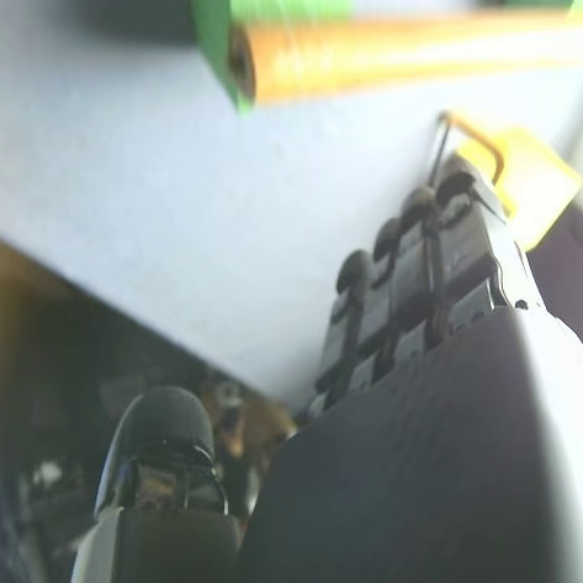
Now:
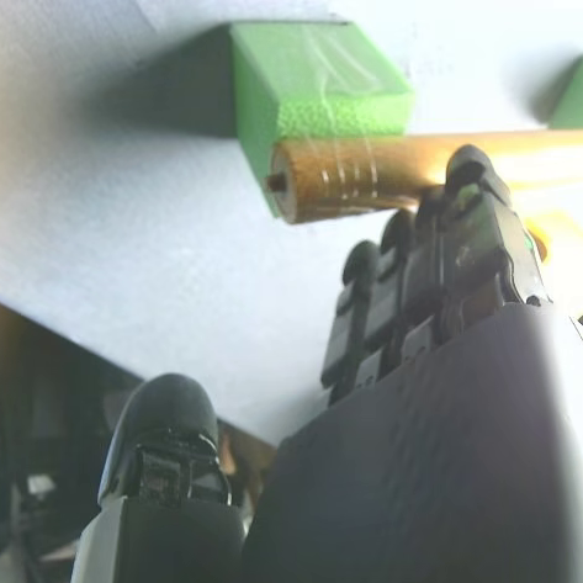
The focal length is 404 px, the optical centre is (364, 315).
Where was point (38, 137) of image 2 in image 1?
[16, 55]
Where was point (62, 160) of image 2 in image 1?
[40, 79]
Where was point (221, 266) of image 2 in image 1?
[199, 194]
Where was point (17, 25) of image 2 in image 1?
out of view
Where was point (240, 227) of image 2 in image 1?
[213, 150]
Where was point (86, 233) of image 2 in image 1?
[69, 158]
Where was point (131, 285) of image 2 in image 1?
[116, 214]
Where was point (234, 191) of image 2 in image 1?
[203, 110]
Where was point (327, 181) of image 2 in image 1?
[284, 52]
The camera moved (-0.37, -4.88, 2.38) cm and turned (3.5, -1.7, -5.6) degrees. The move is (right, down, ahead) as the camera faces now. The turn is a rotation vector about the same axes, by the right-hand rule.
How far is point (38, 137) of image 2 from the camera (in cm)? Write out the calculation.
Same point in image 1: (16, 55)
Lens distortion: too large to triangulate
Depth by eye ~ 17.8 cm
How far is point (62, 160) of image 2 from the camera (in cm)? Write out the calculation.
Same point in image 1: (40, 79)
Lens distortion: too large to triangulate
Depth by eye ~ 19.0 cm
